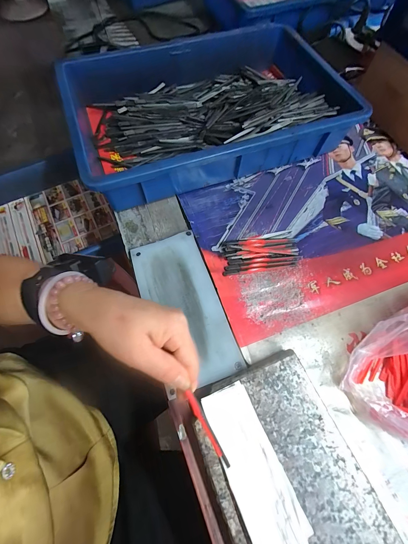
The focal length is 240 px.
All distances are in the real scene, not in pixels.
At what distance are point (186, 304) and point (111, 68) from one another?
43.9 centimetres

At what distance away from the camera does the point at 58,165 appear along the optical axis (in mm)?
588

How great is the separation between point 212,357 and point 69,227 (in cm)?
48.6

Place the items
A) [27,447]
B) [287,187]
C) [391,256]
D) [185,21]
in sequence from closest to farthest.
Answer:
[27,447] < [391,256] < [287,187] < [185,21]

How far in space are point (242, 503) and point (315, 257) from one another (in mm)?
291

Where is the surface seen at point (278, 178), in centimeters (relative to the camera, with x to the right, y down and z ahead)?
(12.5, -15.6, 40.3)

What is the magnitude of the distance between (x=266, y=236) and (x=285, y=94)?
252 mm

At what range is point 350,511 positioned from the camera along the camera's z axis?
215 millimetres

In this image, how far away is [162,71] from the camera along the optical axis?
450 mm

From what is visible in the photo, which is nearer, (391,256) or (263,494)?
(263,494)

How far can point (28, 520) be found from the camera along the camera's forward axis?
0.215 m

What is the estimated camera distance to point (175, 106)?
43.0 centimetres

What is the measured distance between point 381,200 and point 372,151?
11.0cm

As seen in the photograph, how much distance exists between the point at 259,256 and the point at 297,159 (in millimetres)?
200

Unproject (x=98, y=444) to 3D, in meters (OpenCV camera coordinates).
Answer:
(-0.140, 0.229, 0.319)

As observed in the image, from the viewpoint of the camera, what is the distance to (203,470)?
242mm

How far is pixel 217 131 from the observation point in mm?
405

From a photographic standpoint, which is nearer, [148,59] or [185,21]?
[148,59]

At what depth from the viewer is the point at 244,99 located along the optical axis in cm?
42.1

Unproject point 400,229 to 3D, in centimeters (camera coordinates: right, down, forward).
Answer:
(29.9, -6.4, 36.5)

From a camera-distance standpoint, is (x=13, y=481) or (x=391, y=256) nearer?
(x=13, y=481)

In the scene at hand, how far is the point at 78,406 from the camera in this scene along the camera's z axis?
0.342 metres

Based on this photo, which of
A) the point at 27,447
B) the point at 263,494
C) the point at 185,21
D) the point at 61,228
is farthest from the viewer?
the point at 185,21
